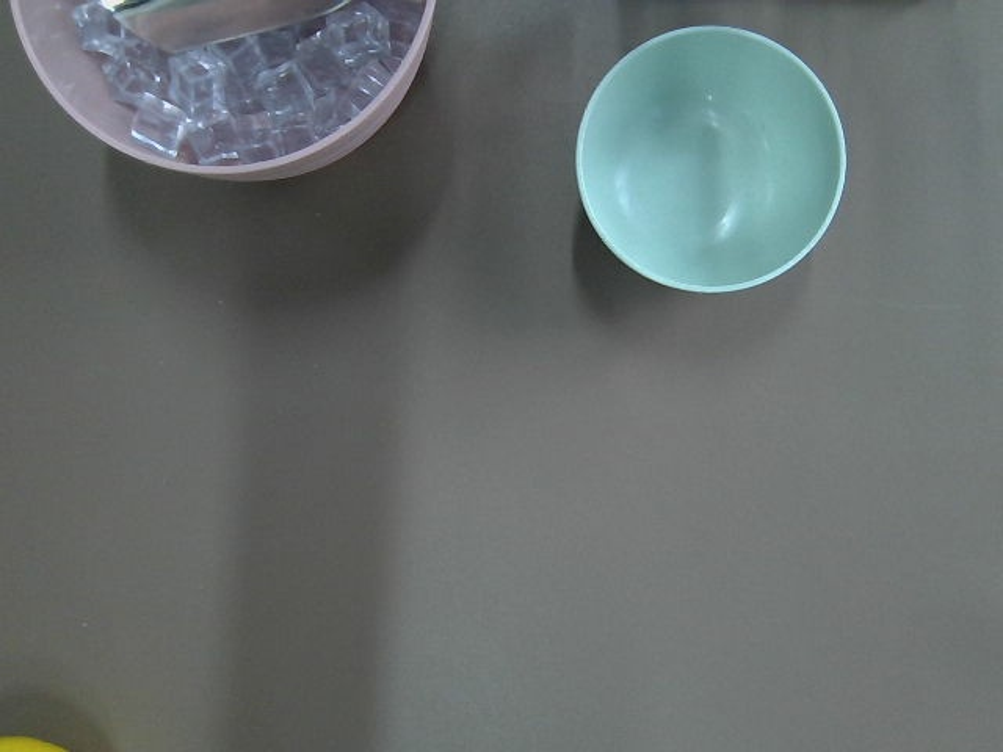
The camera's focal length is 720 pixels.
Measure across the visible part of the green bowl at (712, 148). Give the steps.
Physical size ≈ 13.5 cm
Edges: (577, 159), (845, 159)
Apparent size = 845 − 577 = 268 px
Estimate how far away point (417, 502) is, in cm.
42.0
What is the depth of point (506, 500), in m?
0.419
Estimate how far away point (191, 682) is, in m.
0.417
